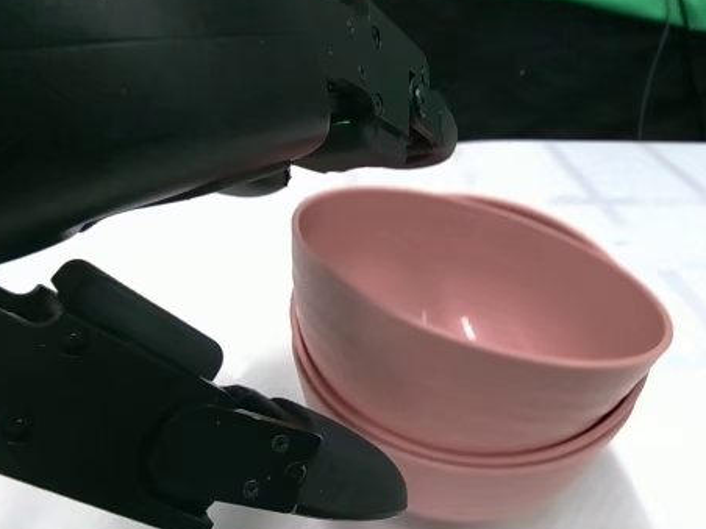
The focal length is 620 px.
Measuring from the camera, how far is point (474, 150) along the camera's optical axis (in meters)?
0.546

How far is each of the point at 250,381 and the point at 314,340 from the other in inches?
4.07

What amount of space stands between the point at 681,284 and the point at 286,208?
0.251 m

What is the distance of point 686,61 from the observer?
796 millimetres

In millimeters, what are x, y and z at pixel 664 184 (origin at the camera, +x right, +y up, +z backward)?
(247, 63, -498)

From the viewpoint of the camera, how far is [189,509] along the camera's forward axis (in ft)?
0.327

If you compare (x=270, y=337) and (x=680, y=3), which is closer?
(x=270, y=337)

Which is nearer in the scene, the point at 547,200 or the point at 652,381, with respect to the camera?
the point at 652,381

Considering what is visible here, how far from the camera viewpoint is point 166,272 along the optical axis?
347mm

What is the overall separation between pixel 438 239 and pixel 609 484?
4.63 inches

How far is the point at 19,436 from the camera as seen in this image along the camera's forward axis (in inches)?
3.21

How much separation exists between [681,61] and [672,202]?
420 mm

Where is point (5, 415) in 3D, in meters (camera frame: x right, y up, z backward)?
(-0.046, -0.020, -0.080)

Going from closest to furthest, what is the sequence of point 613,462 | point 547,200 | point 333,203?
point 333,203
point 613,462
point 547,200

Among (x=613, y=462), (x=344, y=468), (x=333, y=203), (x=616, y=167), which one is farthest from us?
(x=616, y=167)

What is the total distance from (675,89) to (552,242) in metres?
0.684

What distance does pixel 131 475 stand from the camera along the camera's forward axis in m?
0.092

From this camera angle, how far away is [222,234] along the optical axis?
0.389 meters

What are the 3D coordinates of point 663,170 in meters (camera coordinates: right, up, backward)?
(0.258, 0.078, -0.524)

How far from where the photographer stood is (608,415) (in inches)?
7.23

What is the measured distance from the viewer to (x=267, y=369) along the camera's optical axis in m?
0.283

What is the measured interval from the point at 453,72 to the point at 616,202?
0.355 m

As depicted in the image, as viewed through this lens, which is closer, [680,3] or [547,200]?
[547,200]
